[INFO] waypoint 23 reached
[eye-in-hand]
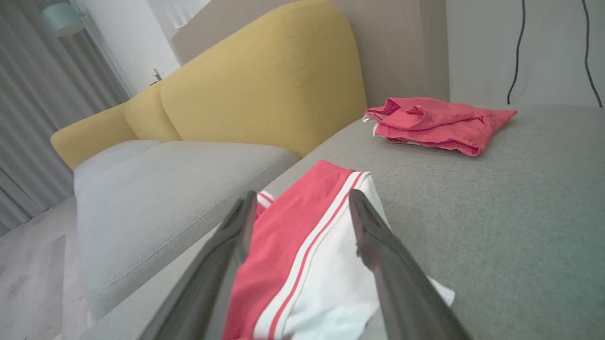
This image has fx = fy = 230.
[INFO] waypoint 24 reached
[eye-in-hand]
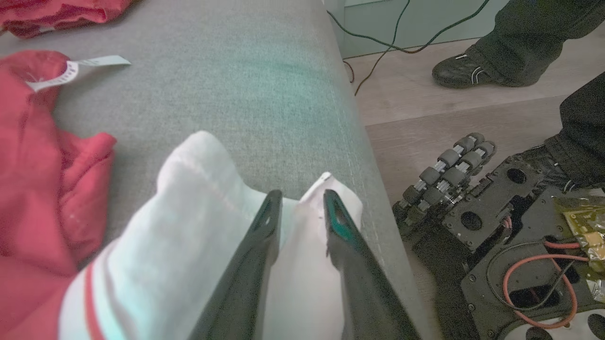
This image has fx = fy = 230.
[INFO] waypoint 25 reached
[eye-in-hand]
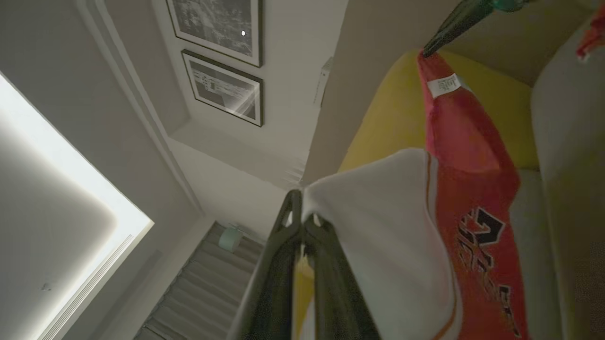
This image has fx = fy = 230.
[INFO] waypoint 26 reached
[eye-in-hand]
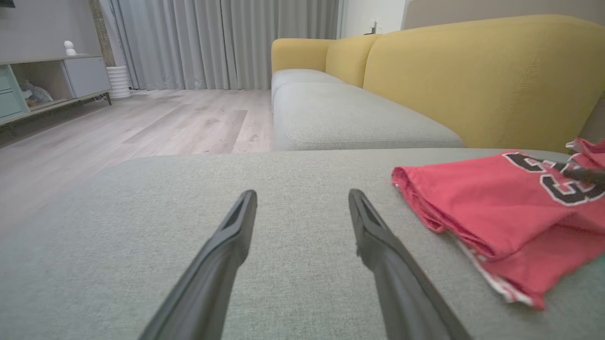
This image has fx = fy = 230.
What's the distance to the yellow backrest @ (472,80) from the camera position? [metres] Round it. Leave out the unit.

0.71

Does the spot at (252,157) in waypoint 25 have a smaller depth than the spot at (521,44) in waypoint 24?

No

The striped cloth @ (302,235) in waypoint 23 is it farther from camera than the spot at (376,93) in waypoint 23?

No

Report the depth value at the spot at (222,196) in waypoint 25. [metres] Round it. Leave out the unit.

2.85

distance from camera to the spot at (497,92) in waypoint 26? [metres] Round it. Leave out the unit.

0.63

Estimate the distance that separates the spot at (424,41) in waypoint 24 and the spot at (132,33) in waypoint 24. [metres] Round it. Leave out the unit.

1.02

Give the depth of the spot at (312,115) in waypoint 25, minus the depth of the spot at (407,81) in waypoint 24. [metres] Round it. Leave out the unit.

0.80

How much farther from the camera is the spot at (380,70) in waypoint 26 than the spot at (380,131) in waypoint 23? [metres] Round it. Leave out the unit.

0.99

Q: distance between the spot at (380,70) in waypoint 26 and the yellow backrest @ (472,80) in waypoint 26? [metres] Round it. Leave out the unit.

0.74

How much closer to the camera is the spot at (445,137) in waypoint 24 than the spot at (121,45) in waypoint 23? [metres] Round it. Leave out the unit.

1.44

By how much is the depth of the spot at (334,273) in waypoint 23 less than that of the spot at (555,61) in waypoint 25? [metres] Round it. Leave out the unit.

0.46

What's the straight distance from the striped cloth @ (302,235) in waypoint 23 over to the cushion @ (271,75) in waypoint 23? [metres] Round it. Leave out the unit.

0.56

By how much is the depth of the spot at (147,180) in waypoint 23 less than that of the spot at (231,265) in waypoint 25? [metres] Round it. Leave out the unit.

2.78

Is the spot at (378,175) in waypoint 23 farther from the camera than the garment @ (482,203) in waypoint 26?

Yes

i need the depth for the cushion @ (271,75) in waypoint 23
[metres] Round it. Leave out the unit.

0.62

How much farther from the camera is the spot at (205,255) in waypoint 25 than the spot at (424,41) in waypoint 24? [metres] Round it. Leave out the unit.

2.66

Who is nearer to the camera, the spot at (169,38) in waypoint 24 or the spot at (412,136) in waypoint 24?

spot at (169,38) in waypoint 24

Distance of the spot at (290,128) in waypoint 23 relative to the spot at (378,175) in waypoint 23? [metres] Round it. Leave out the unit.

0.42

